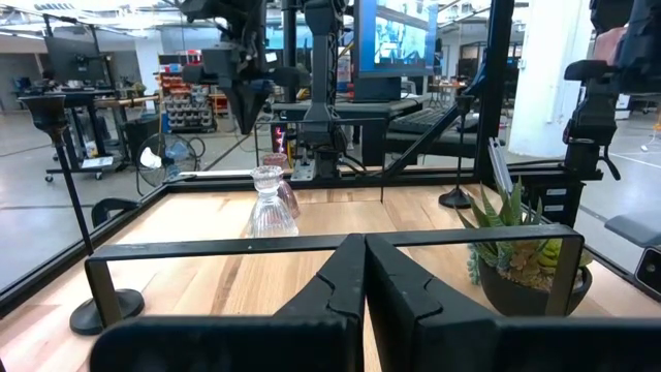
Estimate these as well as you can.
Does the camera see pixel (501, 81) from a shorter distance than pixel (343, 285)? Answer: No
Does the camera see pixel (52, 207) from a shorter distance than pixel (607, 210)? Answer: No
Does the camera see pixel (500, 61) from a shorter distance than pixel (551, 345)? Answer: No
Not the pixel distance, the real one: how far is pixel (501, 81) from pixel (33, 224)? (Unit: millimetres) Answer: 3255
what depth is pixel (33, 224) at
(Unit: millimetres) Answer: 2527
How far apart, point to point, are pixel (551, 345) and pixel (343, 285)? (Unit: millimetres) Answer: 40
